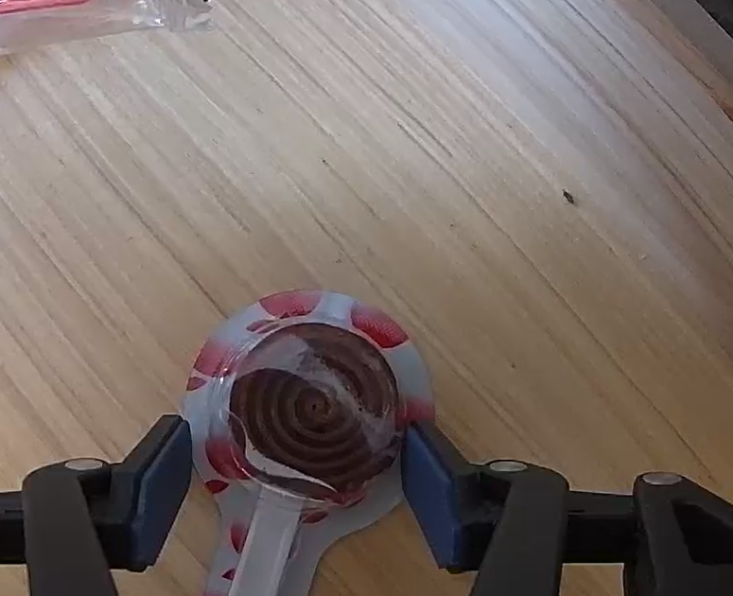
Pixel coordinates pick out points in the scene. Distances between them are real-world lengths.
How far is point (611, 339) to point (458, 48)? Use a full sentence.

Point (611, 339) and point (458, 48) are 9.3 centimetres apart.

What depth would a depth sensor at the camera report for point (611, 339)? Use a full sentence.

From the lens, point (611, 339) is about 19.0 centimetres away.

How far does point (589, 532) lie from the point of view of this shot? Use a full sentence.

The camera sees point (589, 532) at a depth of 9.3 centimetres.

For point (239, 447) and point (561, 441), which is farther from the camera? Use a full sentence.

Seen from the camera, of point (239, 447) and point (561, 441) the further one is point (561, 441).

What distance separates point (561, 441) from point (589, 532)? Use a full sentence.

Point (561, 441) and point (589, 532) are 9.6 centimetres apart.

Tell me how far into the scene point (60, 398) sits, measured from the camera. Use a full sentence.

Point (60, 398) sits 17.5 centimetres from the camera.

In this picture, how far from the camera is point (78, 65)? Use a full sentence.

The camera's distance to point (78, 65) comes out to 18.8 centimetres.

